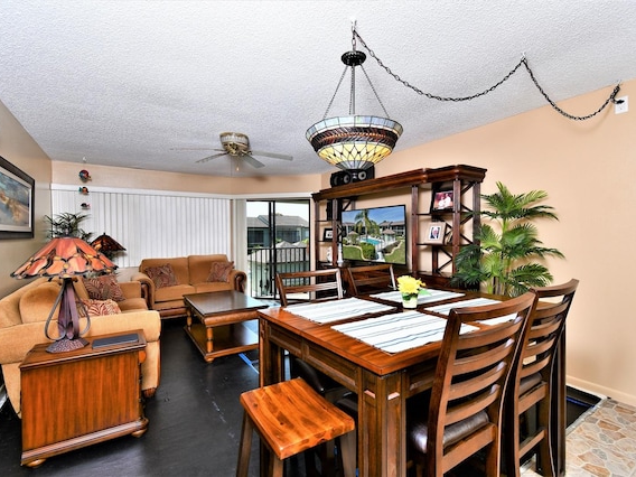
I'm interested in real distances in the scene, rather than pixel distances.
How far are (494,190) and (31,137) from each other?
5.25m

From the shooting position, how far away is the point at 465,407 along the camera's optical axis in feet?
3.73

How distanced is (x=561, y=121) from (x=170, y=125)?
3795mm

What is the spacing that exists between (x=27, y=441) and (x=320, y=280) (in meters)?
3.72

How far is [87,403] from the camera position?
198 centimetres

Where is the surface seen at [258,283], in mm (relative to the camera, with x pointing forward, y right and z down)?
(6495, -1233, 939)

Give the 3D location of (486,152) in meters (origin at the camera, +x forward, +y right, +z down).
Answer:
(3.38, 1.85, -0.94)

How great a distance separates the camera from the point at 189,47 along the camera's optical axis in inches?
75.8

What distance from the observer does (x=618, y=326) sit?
2475mm

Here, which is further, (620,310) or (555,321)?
(620,310)

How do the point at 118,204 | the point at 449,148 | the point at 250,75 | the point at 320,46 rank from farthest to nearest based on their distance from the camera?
the point at 118,204, the point at 449,148, the point at 250,75, the point at 320,46

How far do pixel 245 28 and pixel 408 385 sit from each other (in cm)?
197

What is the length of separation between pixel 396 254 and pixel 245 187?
3.53m

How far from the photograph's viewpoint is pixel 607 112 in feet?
8.24

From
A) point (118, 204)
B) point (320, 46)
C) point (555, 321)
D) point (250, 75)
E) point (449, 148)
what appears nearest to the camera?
point (555, 321)

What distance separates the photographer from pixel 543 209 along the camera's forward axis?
292cm

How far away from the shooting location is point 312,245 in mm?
6074

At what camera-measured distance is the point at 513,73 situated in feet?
7.42

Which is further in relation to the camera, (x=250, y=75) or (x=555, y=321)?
(x=250, y=75)

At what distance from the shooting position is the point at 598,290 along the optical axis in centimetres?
259

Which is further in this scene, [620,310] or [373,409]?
[620,310]

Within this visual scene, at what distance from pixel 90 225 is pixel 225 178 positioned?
2.37m

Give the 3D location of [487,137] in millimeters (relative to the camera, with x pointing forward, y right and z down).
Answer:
(3357, 1851, -1104)
